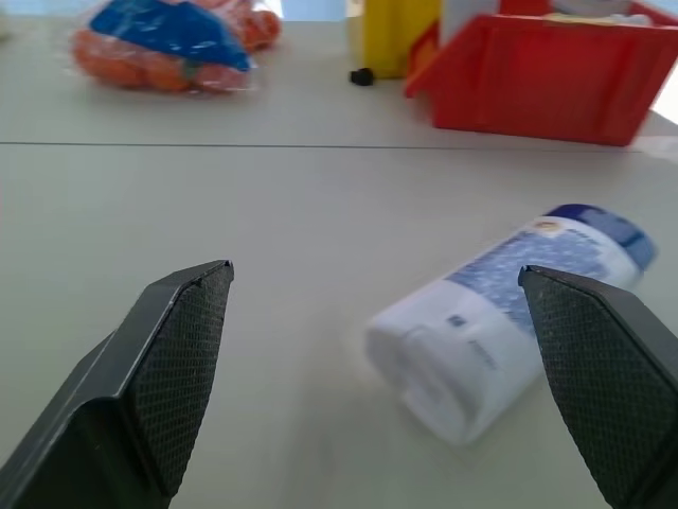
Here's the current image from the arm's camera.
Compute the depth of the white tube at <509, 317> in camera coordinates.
approx. 13.0 centimeters
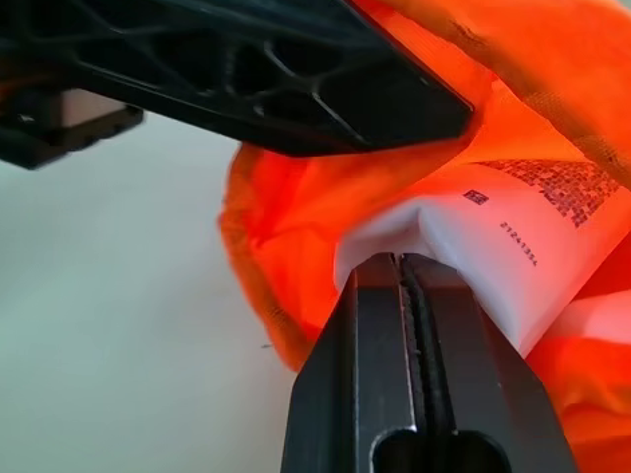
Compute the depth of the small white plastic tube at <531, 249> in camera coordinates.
approx. 9.2 centimeters
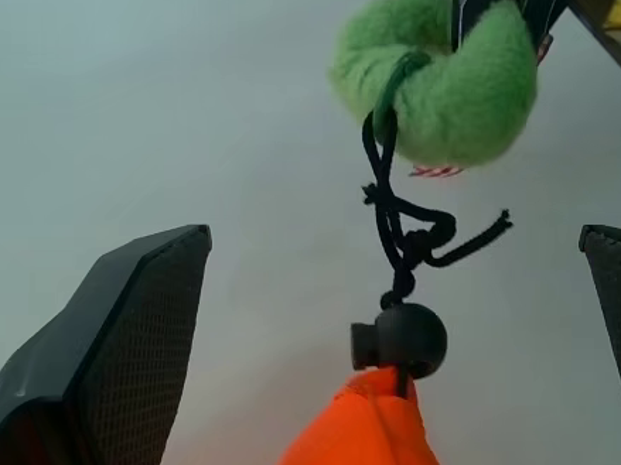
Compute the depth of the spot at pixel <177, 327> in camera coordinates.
approx. 8.9 centimeters
